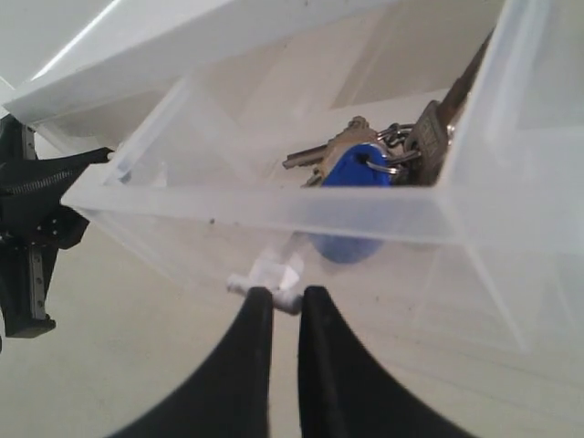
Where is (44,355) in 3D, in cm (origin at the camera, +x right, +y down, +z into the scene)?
(-28.4, 17.7, 52.2)

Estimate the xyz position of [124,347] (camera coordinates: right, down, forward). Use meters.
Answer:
(-0.166, 0.145, 0.452)

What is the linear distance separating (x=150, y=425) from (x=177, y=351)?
14.59 inches

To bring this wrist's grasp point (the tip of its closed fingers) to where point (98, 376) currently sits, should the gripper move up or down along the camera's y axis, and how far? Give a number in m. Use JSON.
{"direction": "down", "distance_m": 0.139}

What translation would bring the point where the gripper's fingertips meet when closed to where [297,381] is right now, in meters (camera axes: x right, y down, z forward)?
(0.002, 0.007, -0.022)

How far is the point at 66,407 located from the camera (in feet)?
1.435

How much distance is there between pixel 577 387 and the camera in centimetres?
22.2

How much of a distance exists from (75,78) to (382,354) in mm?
245

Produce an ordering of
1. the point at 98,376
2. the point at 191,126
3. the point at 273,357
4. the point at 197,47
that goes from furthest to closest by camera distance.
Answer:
the point at 98,376
the point at 273,357
the point at 191,126
the point at 197,47

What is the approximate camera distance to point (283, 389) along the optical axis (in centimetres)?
31.7

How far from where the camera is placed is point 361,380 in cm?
7.6

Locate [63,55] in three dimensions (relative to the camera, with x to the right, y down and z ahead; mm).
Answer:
(-156, -100, 311)

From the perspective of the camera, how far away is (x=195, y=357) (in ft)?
1.279

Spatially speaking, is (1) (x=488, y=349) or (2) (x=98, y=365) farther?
(2) (x=98, y=365)

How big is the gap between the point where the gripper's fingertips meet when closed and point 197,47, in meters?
0.111

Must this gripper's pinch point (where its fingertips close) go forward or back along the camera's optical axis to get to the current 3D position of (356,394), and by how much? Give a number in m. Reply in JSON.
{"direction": "back", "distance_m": 0.049}

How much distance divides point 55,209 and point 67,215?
0.011 m

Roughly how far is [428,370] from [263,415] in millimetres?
233

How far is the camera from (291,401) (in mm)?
307

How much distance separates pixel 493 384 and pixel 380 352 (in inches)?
2.80

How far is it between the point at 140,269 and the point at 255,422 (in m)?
0.508

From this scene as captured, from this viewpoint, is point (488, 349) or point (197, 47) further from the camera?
point (488, 349)

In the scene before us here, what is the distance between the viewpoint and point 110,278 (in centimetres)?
55.8

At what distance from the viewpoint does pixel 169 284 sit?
48.4cm

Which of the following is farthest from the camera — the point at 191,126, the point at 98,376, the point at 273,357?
the point at 98,376

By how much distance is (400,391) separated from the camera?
0.235 feet

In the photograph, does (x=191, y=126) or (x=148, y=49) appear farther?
(x=191, y=126)
